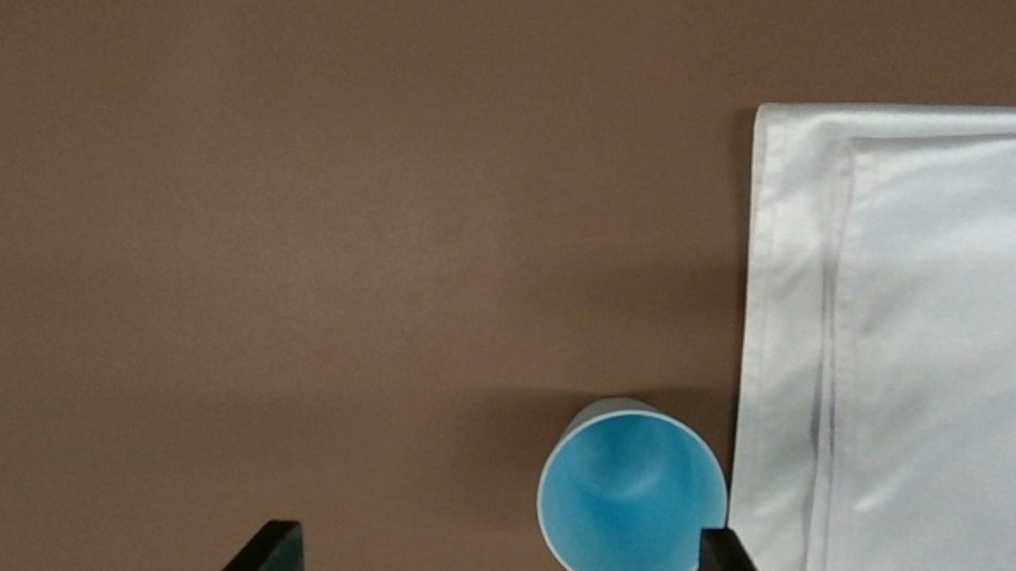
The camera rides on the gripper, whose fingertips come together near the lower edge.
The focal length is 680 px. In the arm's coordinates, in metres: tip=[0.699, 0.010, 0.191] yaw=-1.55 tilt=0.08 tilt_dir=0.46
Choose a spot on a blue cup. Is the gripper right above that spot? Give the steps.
Blue cup: pixel (630, 498)
Where the gripper would land: (538, 415)
Error right in the image ≈ 0.047 m
Error up in the image ≈ -0.043 m
Image right, in the arm's axes = (cos(yaw), sin(yaw)) = (cos(-1.55), sin(-1.55)) = (0.021, -1.000)
Image up, in the arm's axes = (-sin(yaw), cos(yaw)) = (1.000, 0.021)
Move = error right * image right + error up * image up = 0.047 * (0.021, -1.000) + (-0.043) * (1.000, 0.021) = (-0.042, -0.048) m
Goal = tip + move = (0.699, 0.010) + (-0.042, -0.048) = (0.657, -0.038) m
Length of the move = sqrt((-0.042)^2 + (-0.048)^2) = 0.064 m
Lined up (within 0.02 m)? 0.064 >= 0.02, so no
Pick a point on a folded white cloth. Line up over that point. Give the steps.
Folded white cloth: pixel (957, 403)
Where the gripper would land: (538, 415)
Error right in the image ≈ 0.217 m
Error up in the image ≈ 0.003 m
Image right, in the arm's axes = (cos(yaw), sin(yaw)) = (cos(-1.55), sin(-1.55)) = (0.021, -1.000)
Image up, in the arm's axes = (-sin(yaw), cos(yaw)) = (1.000, 0.021)
Move = error right * image right + error up * image up = 0.217 * (0.021, -1.000) + 0.003 * (1.000, 0.021) = (0.008, -0.217) m
Goal = tip + move = (0.699, 0.010) + (0.008, -0.217) = (0.707, -0.207) m
Length of the move = sqrt(0.008^2 + (-0.217)^2) = 0.217 m
Lined up to begin with (within 0.02 m)? 0.217 >= 0.02, so no
